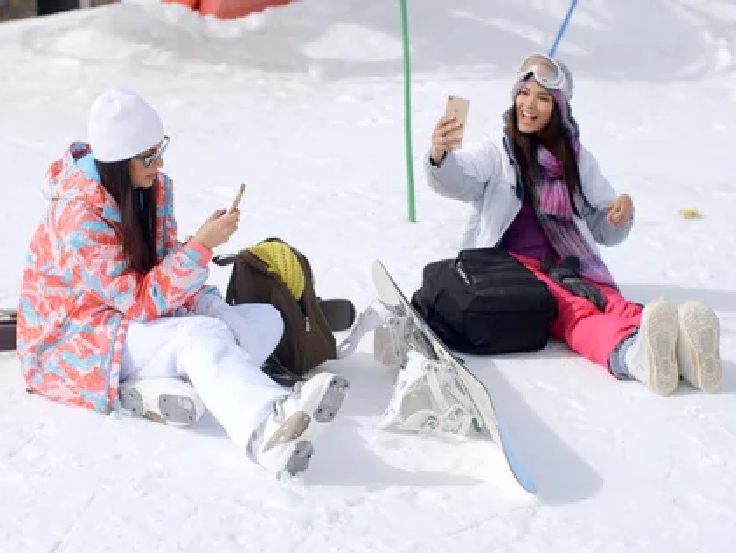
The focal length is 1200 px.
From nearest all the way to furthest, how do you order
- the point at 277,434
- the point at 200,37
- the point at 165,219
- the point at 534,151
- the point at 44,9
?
the point at 277,434 < the point at 165,219 < the point at 534,151 < the point at 200,37 < the point at 44,9

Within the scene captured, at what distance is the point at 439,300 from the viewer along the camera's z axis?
13.3ft

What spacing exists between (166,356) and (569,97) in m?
1.81

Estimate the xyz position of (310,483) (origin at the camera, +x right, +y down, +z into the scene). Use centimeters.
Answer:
(-15, 52, 303)

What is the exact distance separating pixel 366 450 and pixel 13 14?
10.1 metres

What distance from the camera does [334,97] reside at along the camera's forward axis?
27.4 ft

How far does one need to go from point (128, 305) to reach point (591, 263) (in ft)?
5.78

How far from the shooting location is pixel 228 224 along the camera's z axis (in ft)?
10.7

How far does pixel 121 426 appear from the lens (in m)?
3.33

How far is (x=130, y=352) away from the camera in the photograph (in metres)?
3.33

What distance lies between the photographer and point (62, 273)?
11.0ft

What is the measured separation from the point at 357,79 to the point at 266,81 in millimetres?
671

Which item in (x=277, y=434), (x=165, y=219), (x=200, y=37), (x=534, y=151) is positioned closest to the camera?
(x=277, y=434)

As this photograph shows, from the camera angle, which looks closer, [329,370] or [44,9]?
[329,370]

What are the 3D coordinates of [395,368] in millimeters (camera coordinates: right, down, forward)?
(90, 294, 3845)

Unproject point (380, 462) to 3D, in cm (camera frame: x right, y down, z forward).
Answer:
(3, 49, 318)

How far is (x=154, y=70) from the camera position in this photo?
8.61 meters

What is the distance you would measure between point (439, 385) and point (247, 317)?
0.63 metres

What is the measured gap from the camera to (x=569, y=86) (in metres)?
4.26

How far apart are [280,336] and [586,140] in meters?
4.38

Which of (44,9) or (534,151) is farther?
(44,9)

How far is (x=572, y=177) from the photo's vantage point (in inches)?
169

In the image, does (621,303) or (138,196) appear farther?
(621,303)
